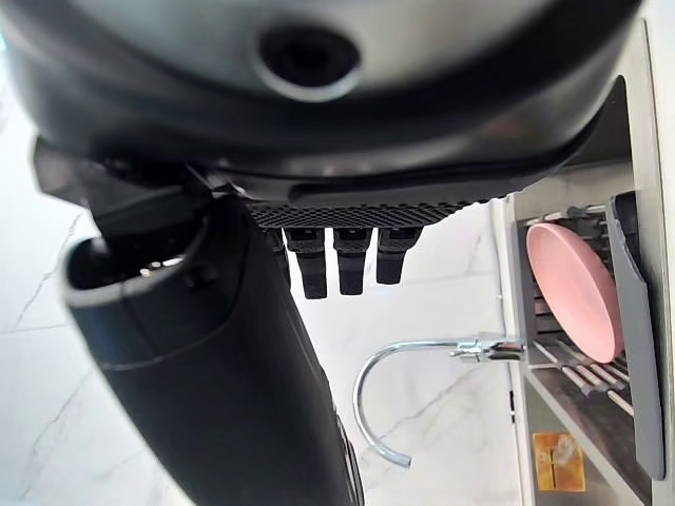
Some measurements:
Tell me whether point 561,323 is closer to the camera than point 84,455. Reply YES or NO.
YES
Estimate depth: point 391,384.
approximately 567 mm
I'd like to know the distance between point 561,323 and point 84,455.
approximately 837 mm
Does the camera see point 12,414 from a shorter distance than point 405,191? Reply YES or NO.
NO
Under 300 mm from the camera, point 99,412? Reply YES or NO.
NO
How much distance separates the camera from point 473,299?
approximately 561 mm
